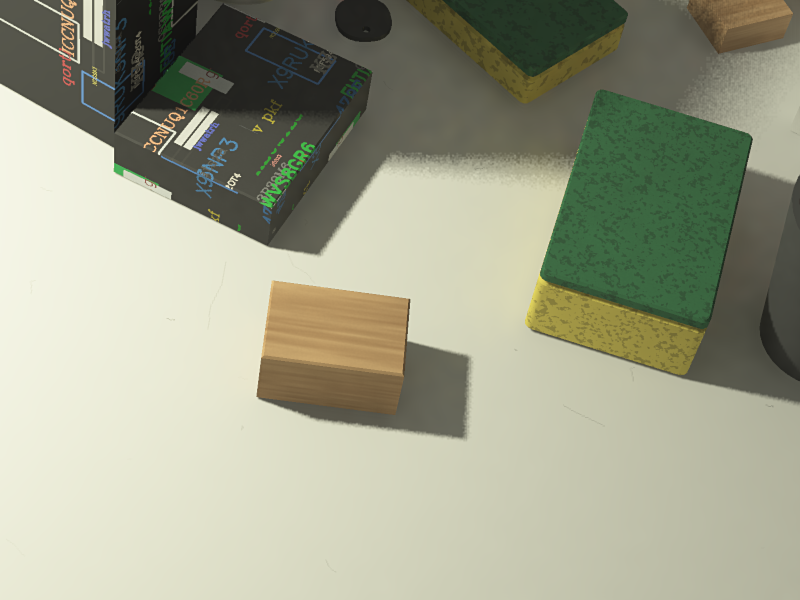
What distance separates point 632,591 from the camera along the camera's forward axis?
72.6 cm

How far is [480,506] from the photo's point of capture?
0.739 m

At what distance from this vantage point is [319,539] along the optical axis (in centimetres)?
72.1

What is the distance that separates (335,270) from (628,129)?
0.141 metres

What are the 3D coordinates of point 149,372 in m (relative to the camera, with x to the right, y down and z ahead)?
(-0.100, 0.029, 0.756)

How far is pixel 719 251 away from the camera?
78.0 cm

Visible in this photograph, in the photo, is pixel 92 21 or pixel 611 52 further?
pixel 611 52

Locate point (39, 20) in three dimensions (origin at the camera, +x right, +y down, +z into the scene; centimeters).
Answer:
(-15.1, -11.7, 78.7)

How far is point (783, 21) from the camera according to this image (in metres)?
0.908

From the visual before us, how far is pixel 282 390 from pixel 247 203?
8.6 cm

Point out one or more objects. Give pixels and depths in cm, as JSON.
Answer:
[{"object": "key", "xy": [363, 20], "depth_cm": 88.5}, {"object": "block", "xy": [334, 348], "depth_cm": 73.9}]

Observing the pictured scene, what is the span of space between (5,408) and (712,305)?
0.285 m

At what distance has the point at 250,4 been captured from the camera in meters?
0.885

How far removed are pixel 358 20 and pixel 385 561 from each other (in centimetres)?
28.4

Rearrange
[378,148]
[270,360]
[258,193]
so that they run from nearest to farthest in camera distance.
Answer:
[270,360], [258,193], [378,148]

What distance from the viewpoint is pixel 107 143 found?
822 mm

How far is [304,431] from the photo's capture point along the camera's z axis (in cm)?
74.9

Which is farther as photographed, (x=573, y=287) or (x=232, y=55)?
(x=232, y=55)
